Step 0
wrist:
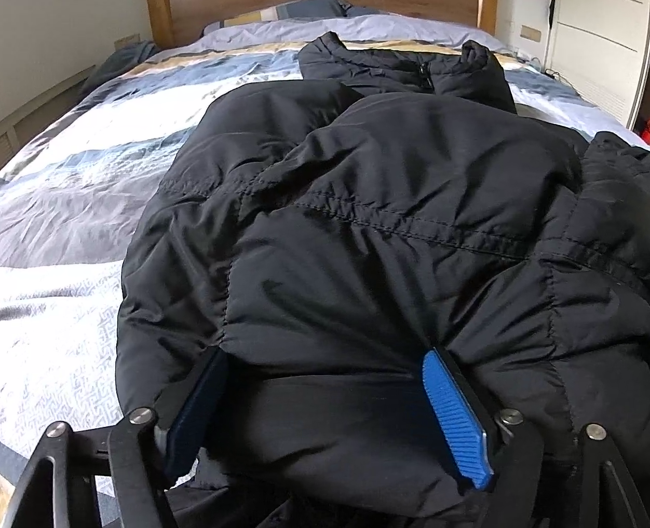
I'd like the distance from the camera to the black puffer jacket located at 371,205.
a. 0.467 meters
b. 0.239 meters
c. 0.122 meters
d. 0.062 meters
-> c.
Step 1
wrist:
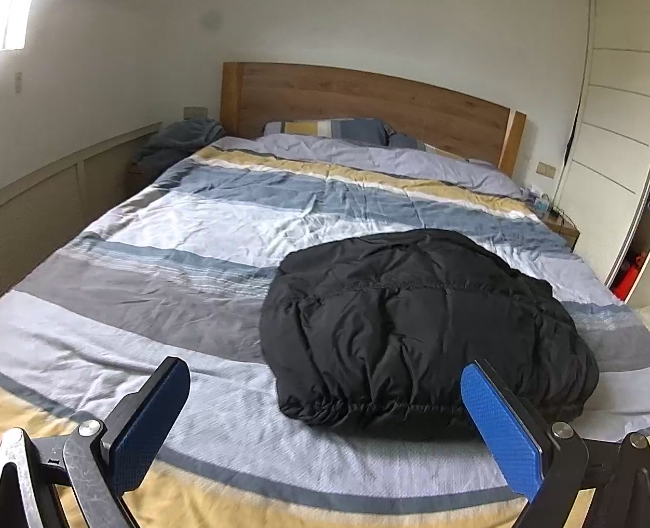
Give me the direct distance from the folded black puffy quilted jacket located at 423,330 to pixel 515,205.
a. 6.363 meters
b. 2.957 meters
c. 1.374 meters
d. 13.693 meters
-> c.
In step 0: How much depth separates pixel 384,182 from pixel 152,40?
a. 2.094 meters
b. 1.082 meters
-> b.
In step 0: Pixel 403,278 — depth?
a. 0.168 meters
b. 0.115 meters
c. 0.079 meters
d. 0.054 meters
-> b.
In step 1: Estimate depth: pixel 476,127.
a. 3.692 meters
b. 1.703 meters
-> b.
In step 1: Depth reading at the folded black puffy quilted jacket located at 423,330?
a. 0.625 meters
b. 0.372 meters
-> b.
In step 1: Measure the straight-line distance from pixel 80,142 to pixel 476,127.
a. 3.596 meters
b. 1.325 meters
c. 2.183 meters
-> c.
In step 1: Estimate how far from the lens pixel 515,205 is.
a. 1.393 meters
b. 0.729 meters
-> a.
